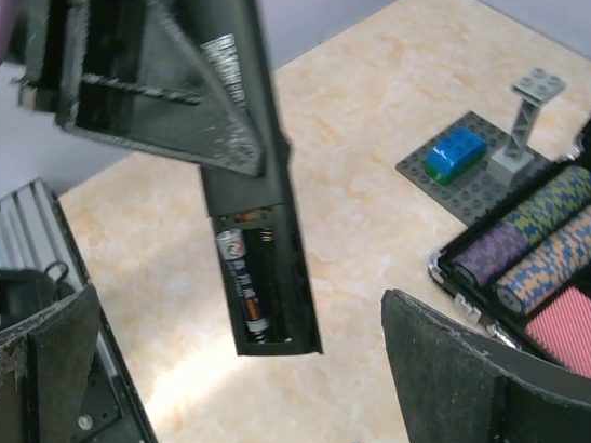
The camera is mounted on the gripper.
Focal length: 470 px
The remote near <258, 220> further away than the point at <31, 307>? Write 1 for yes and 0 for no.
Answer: 0
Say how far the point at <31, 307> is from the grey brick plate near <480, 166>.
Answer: 0.51 meters.
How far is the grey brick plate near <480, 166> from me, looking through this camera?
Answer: 0.58 meters.
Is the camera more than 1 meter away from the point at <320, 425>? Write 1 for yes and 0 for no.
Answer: 0
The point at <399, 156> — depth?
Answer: 0.62 meters.
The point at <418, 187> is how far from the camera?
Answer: 0.58 meters.
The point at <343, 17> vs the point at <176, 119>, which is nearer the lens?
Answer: The point at <176, 119>.
